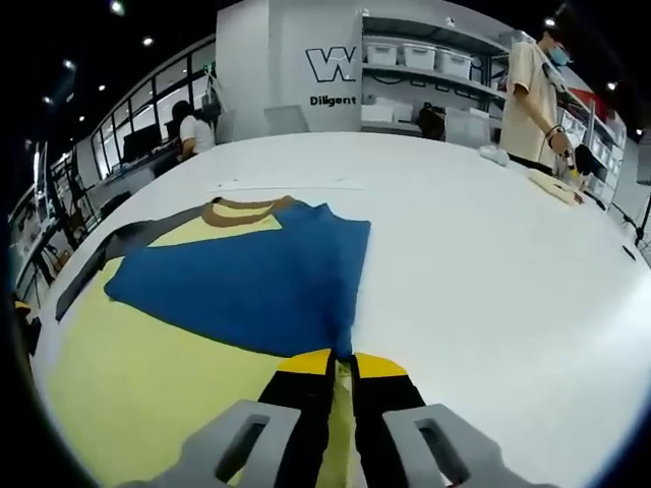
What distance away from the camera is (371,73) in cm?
167.9

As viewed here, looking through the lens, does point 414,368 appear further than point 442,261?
No

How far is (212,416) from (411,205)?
298 millimetres

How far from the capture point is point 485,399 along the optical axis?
3.40 inches

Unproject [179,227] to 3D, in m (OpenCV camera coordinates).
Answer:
(-0.222, -0.039, 0.240)

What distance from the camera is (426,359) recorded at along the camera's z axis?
0.379 feet

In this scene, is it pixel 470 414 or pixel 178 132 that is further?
pixel 178 132

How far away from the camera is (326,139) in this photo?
2.115ft

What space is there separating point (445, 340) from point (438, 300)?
35mm

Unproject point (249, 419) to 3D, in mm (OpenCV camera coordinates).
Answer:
(-29, 54, 51)

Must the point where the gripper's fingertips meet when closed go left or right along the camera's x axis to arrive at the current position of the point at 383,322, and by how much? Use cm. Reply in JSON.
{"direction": "right", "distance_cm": 2.0}

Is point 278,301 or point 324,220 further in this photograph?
point 324,220

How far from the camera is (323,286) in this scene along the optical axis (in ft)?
0.503

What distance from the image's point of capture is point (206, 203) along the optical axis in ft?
0.937

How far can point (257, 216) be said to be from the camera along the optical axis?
247mm

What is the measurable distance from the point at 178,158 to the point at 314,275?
6.876ft

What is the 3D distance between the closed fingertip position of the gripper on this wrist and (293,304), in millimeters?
50

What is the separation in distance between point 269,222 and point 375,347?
0.577 feet

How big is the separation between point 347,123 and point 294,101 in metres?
0.672

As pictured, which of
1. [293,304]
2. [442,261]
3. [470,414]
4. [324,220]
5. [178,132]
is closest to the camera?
[470,414]

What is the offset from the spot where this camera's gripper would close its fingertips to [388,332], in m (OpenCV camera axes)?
(0.022, -0.004, 0.005)

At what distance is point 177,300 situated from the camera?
0.146m

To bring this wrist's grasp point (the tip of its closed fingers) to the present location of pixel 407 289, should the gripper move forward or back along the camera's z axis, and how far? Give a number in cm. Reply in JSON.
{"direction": "forward", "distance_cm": 3.4}

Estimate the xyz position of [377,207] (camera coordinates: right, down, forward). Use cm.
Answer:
(5.1, -5.9, 26.2)

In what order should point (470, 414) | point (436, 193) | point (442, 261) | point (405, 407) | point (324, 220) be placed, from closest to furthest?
point (405, 407) < point (470, 414) < point (442, 261) < point (324, 220) < point (436, 193)

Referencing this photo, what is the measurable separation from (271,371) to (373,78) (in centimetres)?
258.2

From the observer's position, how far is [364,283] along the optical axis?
6.61 inches
